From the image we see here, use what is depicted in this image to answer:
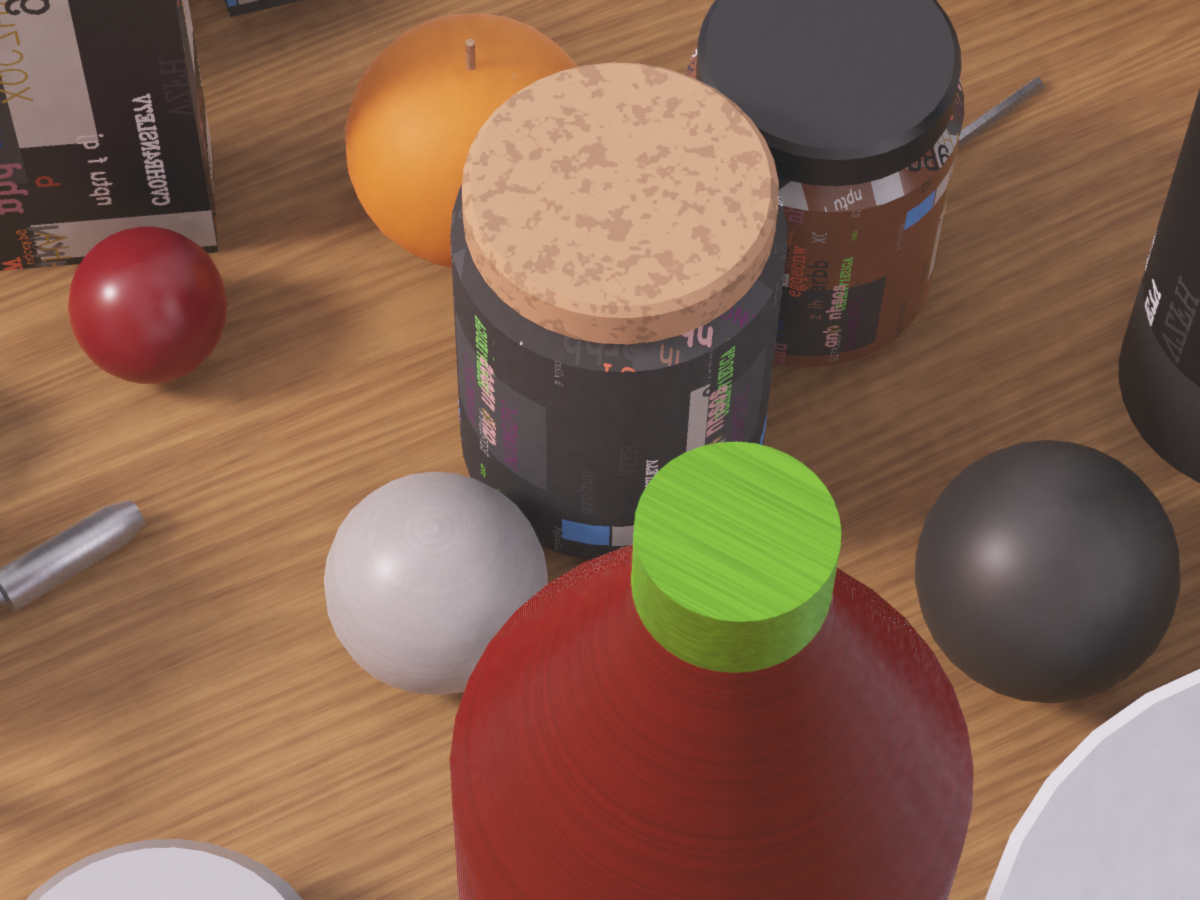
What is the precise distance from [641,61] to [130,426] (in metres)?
0.19

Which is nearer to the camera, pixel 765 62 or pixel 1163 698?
pixel 1163 698

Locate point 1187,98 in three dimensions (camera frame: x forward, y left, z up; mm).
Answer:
(855, -174, 104)

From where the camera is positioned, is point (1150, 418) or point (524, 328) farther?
point (1150, 418)

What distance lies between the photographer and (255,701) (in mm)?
747

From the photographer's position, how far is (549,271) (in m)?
0.68

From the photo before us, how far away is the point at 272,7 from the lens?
867mm

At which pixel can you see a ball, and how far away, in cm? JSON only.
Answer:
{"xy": [147, 305], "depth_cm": 76.4}

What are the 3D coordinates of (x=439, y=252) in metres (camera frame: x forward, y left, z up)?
(0.788, 0.044, 0.054)

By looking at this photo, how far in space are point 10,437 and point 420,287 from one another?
0.398 feet

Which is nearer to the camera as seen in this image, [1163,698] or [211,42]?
[1163,698]

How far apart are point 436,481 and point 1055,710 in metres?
0.17

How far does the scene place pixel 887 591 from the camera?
76.7cm

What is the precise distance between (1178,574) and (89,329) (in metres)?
0.29

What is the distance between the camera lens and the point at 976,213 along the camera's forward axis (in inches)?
32.76

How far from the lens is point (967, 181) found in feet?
2.75

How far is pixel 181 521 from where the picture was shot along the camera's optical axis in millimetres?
775

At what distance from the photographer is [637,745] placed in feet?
1.44
